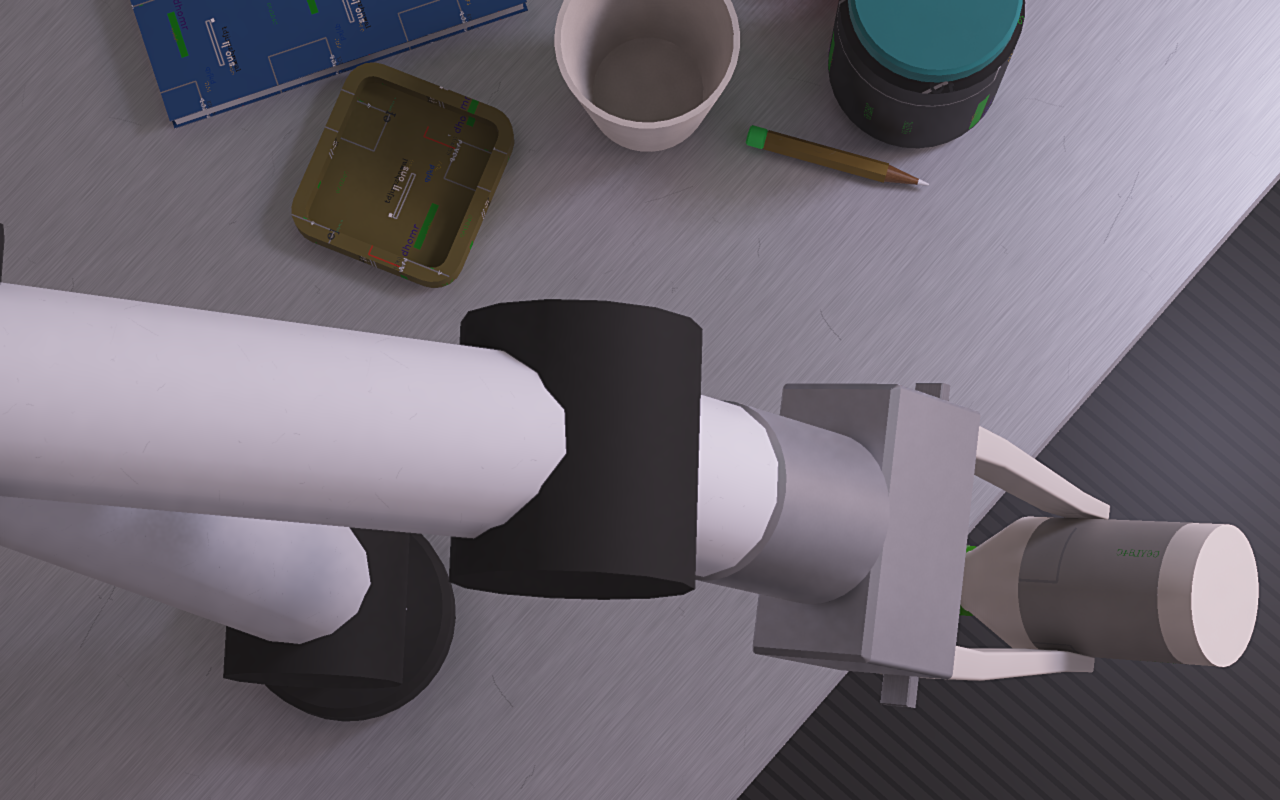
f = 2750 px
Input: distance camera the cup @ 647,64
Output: 1.40 meters
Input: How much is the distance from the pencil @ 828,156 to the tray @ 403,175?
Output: 0.21 meters
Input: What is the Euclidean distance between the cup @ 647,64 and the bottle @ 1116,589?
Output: 0.43 meters
